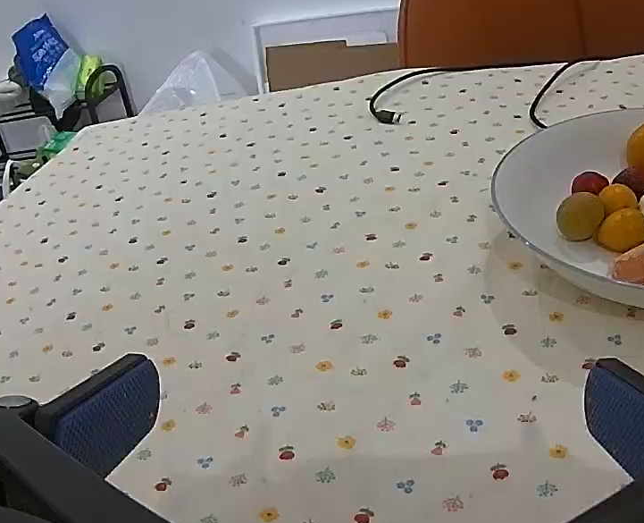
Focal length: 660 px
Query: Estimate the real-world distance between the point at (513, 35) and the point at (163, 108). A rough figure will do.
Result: 130 centimeters
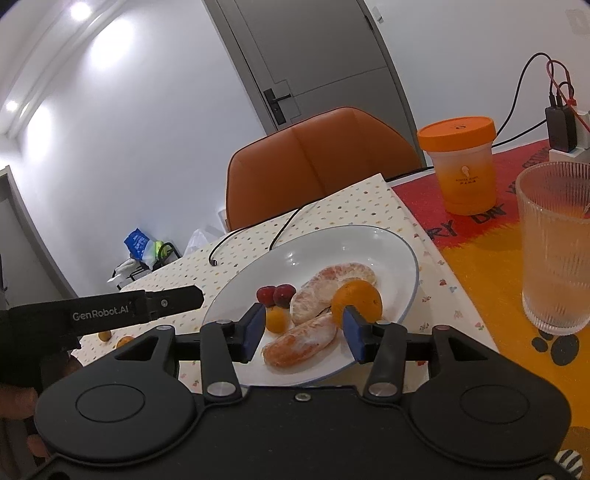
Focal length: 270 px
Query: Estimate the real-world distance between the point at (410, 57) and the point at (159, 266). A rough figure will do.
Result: 210 centimeters
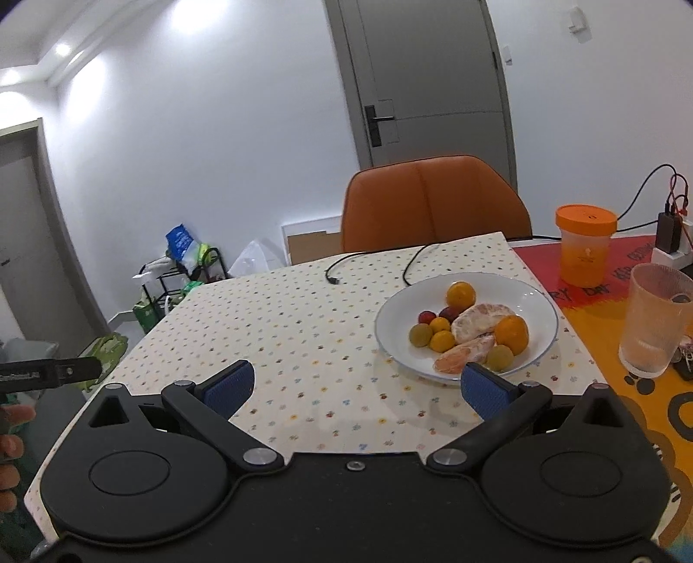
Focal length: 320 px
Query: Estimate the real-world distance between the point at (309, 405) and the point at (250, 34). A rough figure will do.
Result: 198 centimeters
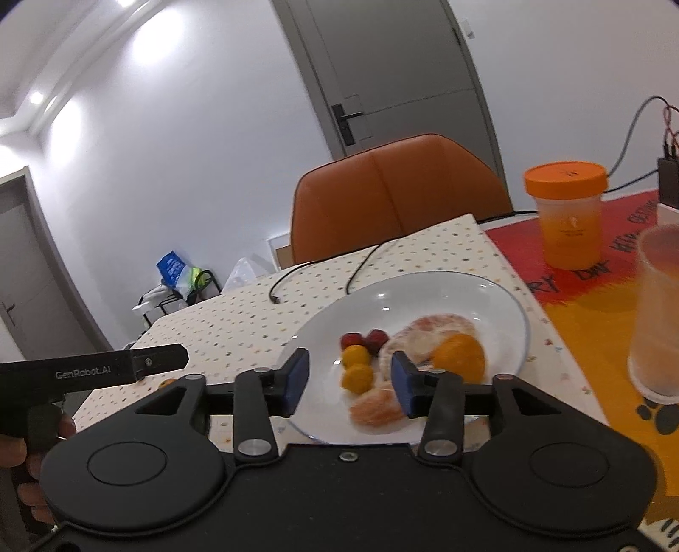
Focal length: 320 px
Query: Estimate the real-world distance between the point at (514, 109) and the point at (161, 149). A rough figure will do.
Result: 199 centimeters
